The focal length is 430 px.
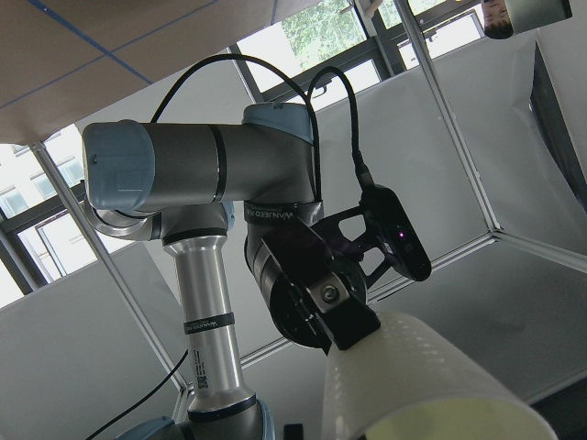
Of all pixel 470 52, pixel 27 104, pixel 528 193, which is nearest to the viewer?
pixel 27 104

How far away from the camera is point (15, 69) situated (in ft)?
2.390

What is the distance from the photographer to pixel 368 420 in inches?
5.56

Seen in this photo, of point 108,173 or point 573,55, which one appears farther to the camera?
point 573,55

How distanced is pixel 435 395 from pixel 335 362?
0.060 meters

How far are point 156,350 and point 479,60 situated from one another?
2523mm

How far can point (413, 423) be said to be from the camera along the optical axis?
0.166 metres

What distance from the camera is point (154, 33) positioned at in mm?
879

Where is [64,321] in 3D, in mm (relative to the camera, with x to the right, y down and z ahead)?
(-1372, 592, 2548)

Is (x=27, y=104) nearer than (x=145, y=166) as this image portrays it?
No

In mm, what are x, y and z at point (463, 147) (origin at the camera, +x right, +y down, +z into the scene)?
(539, -240, 1355)

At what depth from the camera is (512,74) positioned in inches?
106.83

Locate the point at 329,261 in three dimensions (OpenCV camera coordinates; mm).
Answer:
(21, 23, 245)

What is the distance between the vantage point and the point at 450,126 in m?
1.348

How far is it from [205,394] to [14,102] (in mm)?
698

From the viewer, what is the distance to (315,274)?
23.6 cm

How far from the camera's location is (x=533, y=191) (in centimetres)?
287.0

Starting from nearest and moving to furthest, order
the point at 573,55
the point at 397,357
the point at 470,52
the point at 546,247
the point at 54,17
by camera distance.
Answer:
the point at 397,357
the point at 54,17
the point at 546,247
the point at 573,55
the point at 470,52

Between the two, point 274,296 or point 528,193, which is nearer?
point 274,296

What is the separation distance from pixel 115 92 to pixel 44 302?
1.906 m

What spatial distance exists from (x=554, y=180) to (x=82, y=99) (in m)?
2.917

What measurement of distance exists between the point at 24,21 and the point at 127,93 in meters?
0.619

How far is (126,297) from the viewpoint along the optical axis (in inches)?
52.94
